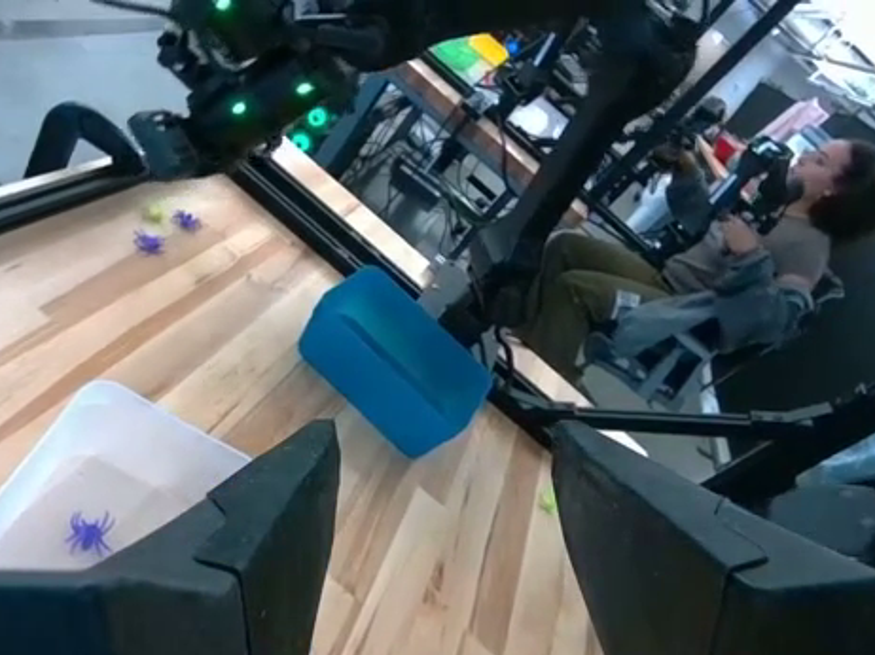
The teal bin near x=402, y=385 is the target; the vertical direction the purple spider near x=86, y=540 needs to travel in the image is up.
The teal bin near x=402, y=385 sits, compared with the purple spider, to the right in the photo.
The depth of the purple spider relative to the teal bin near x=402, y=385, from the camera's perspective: closer.
